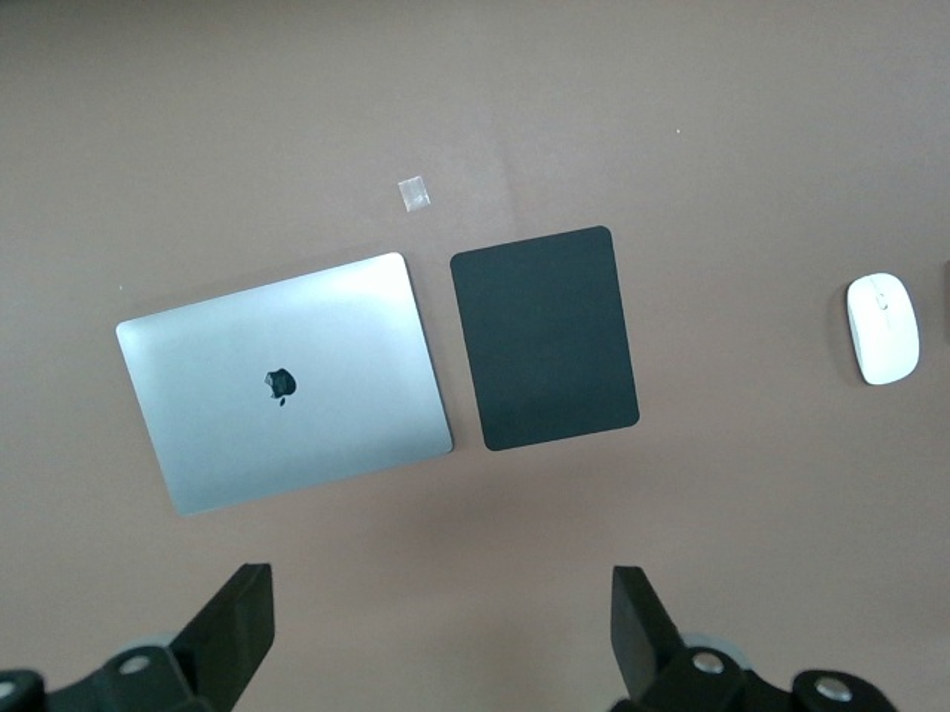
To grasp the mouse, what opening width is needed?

6.1 centimetres.

